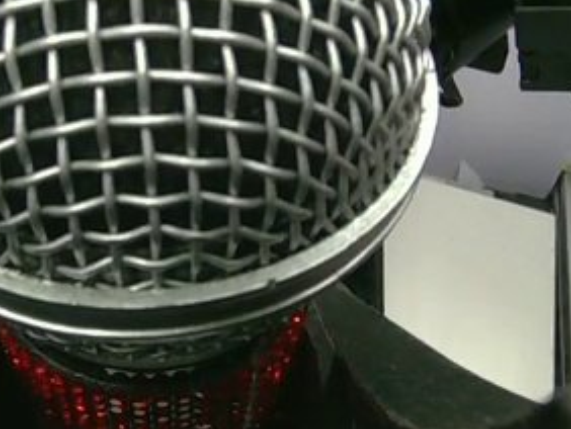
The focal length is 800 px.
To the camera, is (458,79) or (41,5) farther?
(458,79)

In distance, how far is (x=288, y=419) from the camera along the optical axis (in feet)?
0.380

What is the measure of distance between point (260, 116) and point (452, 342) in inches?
20.35

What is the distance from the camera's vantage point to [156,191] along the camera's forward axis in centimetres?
6.2

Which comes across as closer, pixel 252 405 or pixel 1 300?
pixel 1 300

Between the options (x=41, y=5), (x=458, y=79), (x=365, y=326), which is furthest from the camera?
(x=458, y=79)

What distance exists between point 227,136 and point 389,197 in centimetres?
2.1

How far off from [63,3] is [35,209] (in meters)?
0.017

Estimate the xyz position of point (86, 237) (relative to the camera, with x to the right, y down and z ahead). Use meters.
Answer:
(-0.016, 0.002, 0.064)

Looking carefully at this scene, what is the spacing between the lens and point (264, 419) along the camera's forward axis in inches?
4.26

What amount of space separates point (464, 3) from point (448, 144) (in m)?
0.435

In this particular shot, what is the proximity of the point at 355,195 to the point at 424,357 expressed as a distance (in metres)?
0.027

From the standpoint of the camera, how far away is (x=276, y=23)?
6.2 centimetres

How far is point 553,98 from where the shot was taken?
0.646 meters

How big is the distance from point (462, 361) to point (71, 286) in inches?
20.05

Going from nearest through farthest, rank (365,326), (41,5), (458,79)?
(41,5)
(365,326)
(458,79)

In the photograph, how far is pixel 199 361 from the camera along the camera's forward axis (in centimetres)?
8.4

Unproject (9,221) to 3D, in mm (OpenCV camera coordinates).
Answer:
(-23, 1, 64)

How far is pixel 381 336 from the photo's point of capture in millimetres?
97

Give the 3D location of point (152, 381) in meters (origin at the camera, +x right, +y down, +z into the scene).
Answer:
(-0.014, 0.018, 0.086)

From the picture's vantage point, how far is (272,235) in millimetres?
69

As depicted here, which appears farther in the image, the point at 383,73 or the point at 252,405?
the point at 252,405

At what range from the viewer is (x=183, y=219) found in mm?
64
